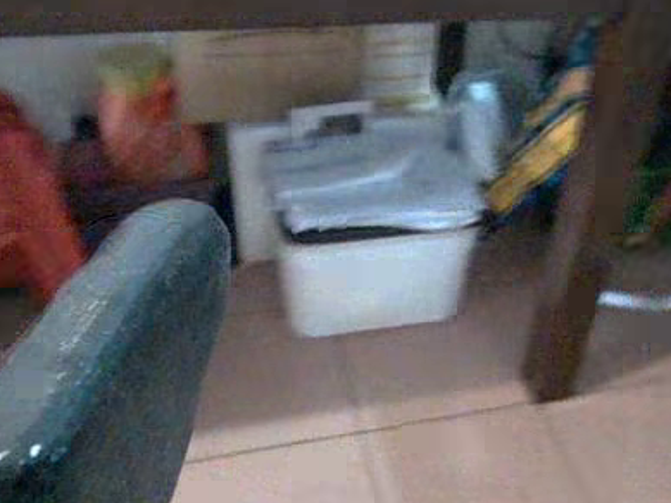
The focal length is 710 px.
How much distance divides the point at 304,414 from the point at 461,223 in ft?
1.164

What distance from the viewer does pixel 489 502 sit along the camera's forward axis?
921 millimetres

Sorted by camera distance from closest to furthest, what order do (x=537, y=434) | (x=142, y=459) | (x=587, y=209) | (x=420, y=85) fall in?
1. (x=142, y=459)
2. (x=587, y=209)
3. (x=537, y=434)
4. (x=420, y=85)

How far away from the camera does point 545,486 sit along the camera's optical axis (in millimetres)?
935

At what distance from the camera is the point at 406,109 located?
1184mm

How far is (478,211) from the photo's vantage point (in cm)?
101.8

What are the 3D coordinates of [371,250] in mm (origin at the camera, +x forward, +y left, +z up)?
(1027, -54, 2)

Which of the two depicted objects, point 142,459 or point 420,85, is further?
point 420,85

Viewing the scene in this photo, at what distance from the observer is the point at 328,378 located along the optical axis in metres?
1.081

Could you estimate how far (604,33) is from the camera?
714mm

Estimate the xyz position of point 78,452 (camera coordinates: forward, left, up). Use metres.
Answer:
(0.063, 0.022, -0.017)

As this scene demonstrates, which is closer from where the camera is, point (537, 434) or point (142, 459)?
point (142, 459)

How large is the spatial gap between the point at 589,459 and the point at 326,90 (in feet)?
2.218

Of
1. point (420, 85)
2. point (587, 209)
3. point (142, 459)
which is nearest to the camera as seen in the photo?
point (142, 459)

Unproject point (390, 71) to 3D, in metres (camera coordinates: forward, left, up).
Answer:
(1.162, -0.093, 0.304)

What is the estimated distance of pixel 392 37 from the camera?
1.123m

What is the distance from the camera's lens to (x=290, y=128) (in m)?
1.100

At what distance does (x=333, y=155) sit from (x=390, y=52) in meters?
0.209

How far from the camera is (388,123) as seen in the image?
113.8 centimetres

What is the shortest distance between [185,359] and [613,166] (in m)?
0.783

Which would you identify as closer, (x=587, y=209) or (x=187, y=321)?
(x=187, y=321)

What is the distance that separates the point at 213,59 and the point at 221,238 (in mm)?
1002

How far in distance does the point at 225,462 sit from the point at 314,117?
1.689 ft
